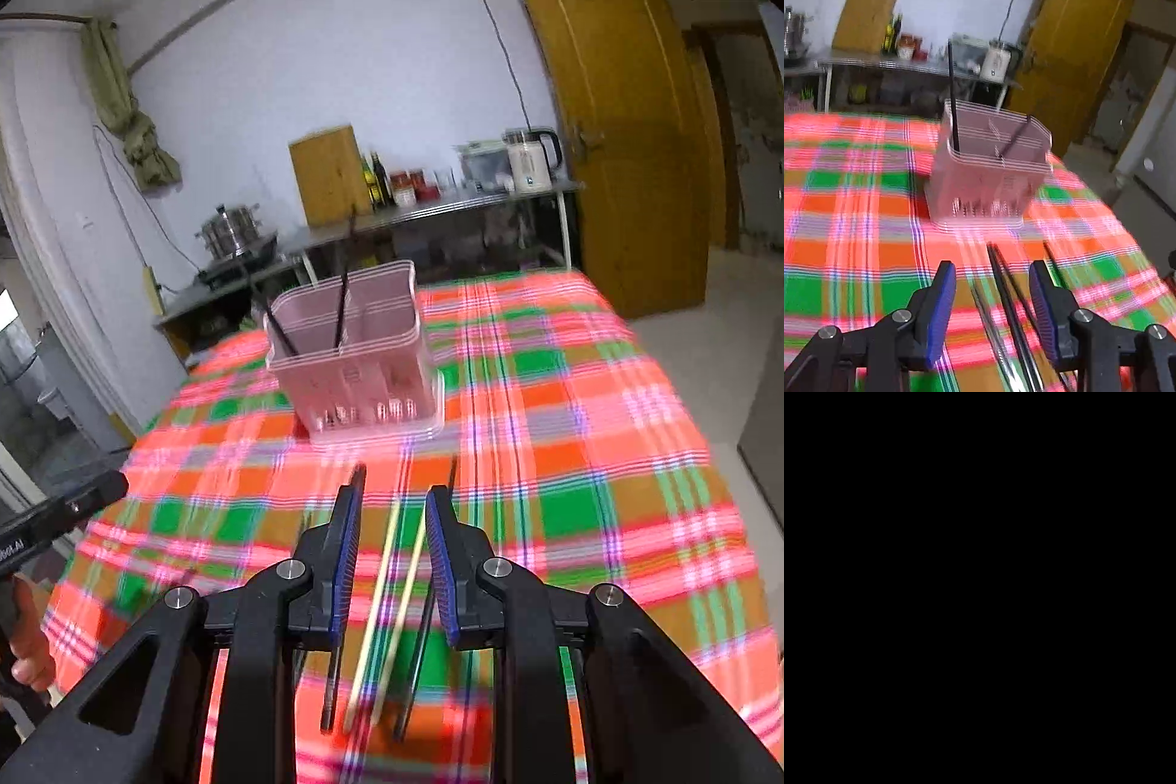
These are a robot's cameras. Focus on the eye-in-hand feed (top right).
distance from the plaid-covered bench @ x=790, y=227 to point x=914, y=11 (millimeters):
1604
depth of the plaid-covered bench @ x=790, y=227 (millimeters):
248
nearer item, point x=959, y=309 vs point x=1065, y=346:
point x=1065, y=346
